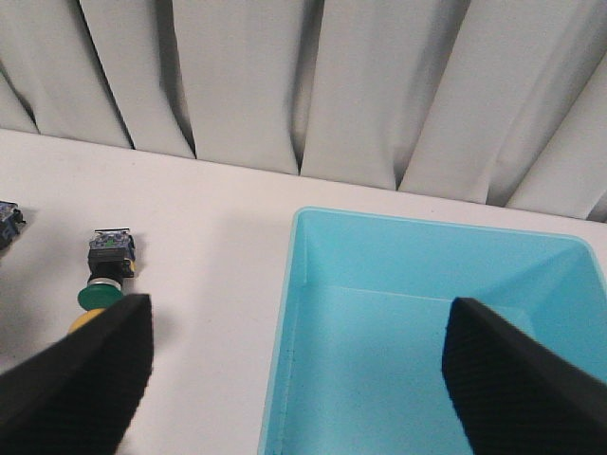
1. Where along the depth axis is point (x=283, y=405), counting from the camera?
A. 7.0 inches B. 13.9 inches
B
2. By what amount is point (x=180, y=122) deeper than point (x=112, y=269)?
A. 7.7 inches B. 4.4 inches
B
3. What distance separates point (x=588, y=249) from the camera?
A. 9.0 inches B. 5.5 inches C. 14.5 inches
C
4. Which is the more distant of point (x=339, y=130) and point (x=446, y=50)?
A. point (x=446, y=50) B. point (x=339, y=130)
B
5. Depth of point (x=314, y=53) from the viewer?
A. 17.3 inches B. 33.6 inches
A
